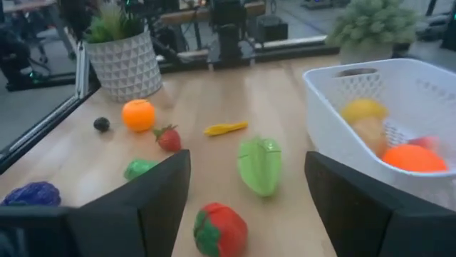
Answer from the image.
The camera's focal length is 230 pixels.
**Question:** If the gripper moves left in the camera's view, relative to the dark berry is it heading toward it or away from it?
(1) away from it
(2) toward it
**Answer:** (2)

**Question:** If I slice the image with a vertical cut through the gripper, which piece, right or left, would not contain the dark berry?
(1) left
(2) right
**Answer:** (2)

